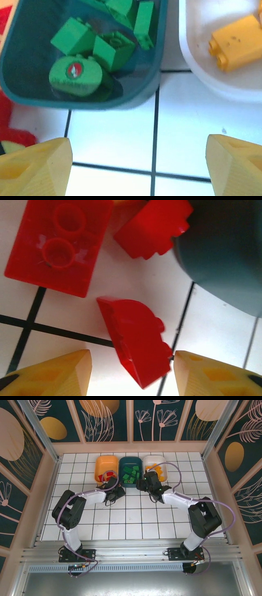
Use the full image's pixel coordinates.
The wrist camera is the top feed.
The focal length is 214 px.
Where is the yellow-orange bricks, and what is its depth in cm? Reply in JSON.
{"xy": [241, 45], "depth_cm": 17.8}
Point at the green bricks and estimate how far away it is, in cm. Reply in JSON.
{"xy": [106, 40], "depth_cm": 23.3}
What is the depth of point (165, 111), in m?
0.211
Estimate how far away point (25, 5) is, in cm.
23.6
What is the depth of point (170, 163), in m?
0.193
